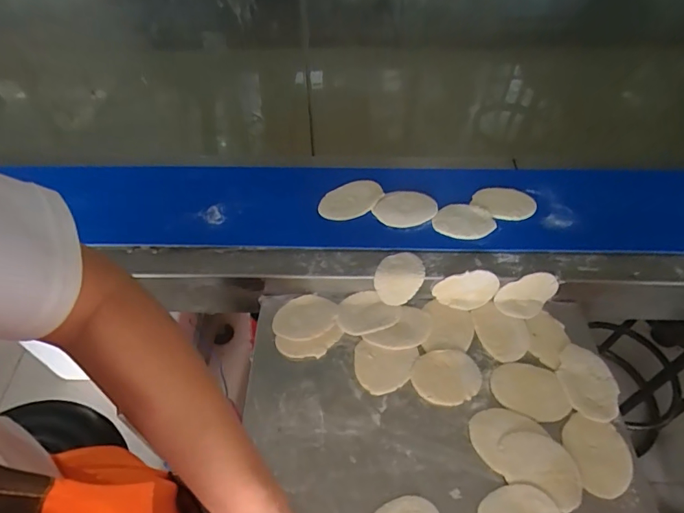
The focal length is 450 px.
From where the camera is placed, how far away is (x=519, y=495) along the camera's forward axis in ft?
1.69

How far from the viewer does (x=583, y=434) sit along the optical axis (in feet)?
1.83

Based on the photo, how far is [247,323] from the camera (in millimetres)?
1432

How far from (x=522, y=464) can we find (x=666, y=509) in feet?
2.93

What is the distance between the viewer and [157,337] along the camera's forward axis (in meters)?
0.31

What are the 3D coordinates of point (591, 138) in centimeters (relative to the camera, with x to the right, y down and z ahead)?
(104.0, -49.4, 186.2)

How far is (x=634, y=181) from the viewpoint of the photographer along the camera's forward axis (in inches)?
28.47

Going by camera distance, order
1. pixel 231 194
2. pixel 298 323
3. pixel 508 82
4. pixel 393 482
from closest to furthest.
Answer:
pixel 393 482 < pixel 298 323 < pixel 231 194 < pixel 508 82

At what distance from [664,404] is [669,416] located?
47mm

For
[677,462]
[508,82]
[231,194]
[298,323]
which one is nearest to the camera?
[298,323]

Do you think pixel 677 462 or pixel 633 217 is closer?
pixel 633 217

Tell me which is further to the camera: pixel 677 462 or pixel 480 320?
pixel 677 462

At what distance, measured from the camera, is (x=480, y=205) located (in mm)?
718

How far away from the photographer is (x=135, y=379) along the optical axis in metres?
0.29

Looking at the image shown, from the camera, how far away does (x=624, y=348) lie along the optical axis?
51.56 inches

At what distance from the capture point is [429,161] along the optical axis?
2.543 feet

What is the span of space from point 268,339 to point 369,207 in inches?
10.29

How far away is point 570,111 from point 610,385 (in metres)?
1.60

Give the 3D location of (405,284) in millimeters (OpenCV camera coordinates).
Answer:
(93, 40, 653)

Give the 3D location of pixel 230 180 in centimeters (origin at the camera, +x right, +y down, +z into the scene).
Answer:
(-18.8, -12.8, 75.1)

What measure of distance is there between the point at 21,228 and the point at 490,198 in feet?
2.10

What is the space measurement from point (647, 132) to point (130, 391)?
2.14 metres

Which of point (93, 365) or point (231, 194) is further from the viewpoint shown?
point (231, 194)
